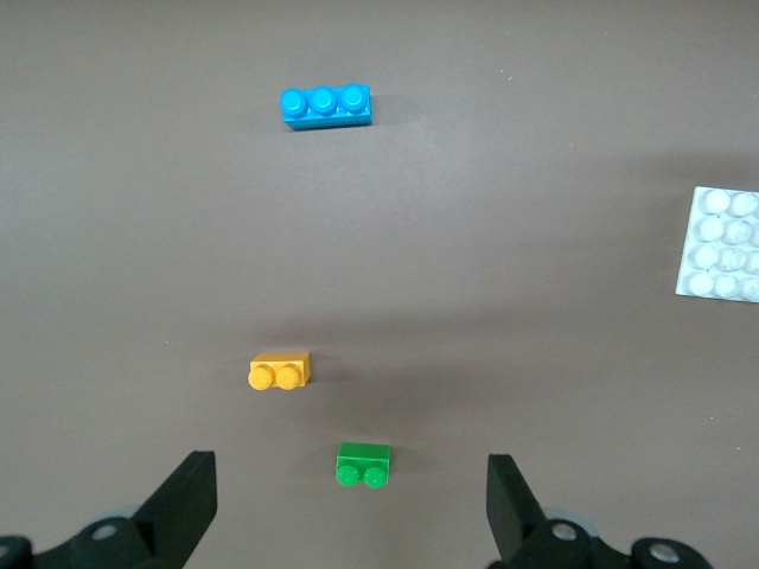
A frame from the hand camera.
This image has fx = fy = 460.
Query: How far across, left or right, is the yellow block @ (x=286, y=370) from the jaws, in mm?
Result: left 99 mm
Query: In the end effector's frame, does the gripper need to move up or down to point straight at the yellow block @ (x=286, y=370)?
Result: down
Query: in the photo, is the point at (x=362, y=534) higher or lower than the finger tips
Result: lower
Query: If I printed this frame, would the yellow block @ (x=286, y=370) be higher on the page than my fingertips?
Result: yes
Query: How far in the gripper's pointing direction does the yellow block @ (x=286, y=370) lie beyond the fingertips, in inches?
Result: approx. 14 in
